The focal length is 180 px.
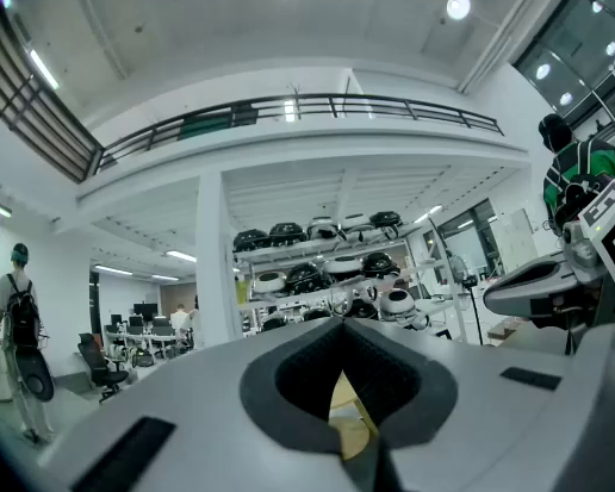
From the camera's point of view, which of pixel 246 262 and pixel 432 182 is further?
pixel 432 182

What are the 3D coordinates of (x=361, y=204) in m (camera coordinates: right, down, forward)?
(1.074, -0.836, 3.416)

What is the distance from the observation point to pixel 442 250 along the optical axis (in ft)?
4.825

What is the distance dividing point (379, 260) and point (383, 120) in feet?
5.092

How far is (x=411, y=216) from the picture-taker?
12.277 ft

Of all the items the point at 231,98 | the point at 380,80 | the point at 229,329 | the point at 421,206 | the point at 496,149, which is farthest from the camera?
the point at 421,206

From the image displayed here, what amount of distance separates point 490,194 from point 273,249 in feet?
15.893

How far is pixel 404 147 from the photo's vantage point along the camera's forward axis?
164.4cm

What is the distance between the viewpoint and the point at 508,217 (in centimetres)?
233.8

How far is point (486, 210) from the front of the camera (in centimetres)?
320.3

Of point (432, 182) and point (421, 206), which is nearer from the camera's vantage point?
point (432, 182)

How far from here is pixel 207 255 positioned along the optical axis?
1.408 m

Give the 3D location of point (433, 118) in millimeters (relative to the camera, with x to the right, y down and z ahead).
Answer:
(1951, -2053, 2021)

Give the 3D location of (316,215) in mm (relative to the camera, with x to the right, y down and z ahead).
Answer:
(170, -614, 3535)

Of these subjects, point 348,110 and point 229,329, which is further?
point 348,110

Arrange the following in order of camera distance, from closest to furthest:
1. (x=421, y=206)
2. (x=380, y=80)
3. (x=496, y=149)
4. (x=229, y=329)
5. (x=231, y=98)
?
(x=229, y=329) < (x=496, y=149) < (x=380, y=80) < (x=231, y=98) < (x=421, y=206)

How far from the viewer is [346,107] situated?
6.996ft

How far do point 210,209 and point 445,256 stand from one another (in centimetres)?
223.0

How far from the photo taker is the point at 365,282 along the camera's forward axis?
142.6 centimetres

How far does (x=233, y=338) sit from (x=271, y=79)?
160.12 inches

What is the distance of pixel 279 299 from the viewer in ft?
4.654

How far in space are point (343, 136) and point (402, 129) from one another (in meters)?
0.699

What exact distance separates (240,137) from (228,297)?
145.6cm
